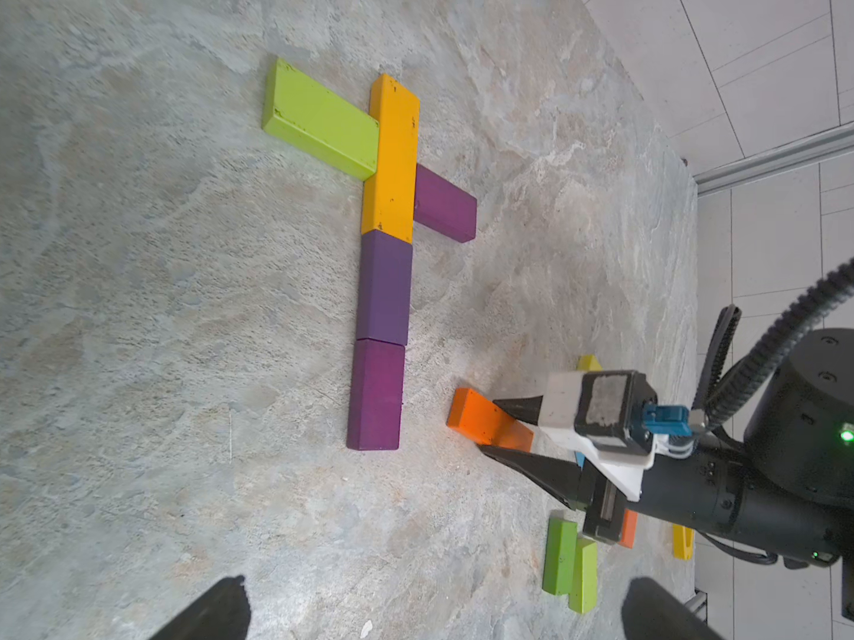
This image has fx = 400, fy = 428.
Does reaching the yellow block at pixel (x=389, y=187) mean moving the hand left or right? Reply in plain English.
Left!
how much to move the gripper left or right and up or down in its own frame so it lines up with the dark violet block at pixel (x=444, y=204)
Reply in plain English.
Move 4 millimeters right and 59 millimeters up.
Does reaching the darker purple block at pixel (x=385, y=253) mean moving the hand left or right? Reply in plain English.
Left!
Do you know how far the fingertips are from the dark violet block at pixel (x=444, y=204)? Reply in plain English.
I estimate 229 millimeters.
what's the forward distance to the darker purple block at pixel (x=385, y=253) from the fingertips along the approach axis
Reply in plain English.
172 millimeters.
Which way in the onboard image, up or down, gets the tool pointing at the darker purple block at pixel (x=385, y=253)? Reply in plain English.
Go up.
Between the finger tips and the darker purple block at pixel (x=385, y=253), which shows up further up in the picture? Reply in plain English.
In the picture, the darker purple block at pixel (x=385, y=253) appears further up.
